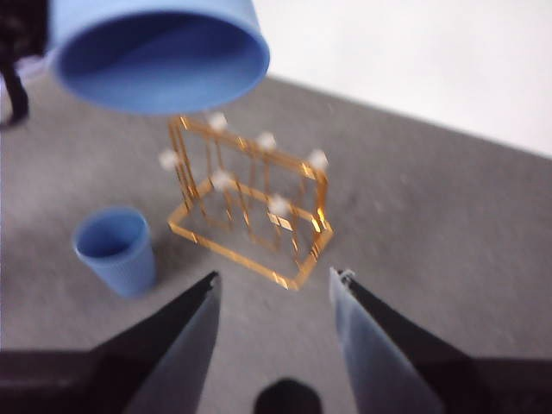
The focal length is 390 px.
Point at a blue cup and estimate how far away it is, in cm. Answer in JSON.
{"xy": [112, 241], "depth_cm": 50.5}
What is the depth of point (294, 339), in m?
0.489
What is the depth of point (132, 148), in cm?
71.8
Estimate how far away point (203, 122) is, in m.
0.778
